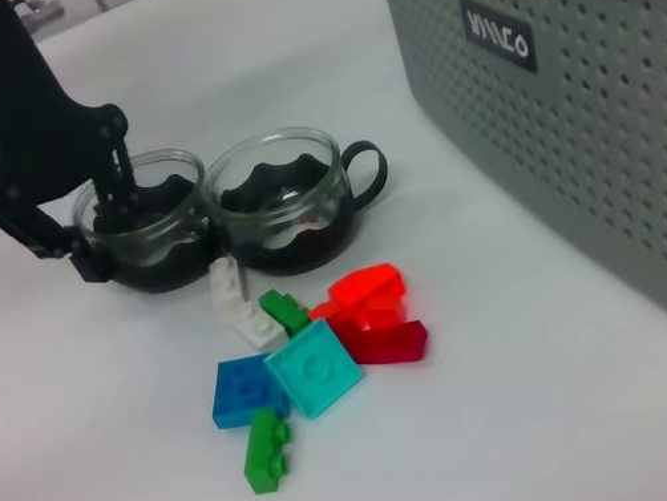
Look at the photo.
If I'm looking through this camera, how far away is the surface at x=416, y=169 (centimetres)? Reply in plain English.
The surface at x=416, y=169 sits 46.7 cm from the camera.
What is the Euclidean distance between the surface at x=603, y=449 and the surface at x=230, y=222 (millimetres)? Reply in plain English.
The 3D distance between the surface at x=603, y=449 and the surface at x=230, y=222 comes to 205 mm.
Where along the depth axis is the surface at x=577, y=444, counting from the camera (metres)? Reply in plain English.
In camera coordinates, the surface at x=577, y=444 has a depth of 0.309 m.
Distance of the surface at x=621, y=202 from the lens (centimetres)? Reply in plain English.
From where the picture was taken, the surface at x=621, y=202 is about 32.0 cm away.
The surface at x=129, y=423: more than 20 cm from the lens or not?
Yes
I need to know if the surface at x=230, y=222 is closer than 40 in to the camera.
Yes
